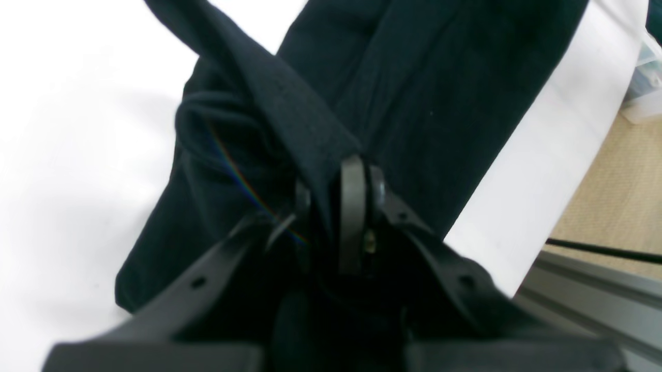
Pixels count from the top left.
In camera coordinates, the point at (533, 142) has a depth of 8.1 inches.
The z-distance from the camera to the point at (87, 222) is 6.7 inches.
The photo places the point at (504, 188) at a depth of 7.9 inches.
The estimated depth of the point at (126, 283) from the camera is 6.7 inches.
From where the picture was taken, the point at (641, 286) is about 7.4 inches away.
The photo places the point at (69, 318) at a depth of 6.7 inches.
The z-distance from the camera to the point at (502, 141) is 7.8 inches.
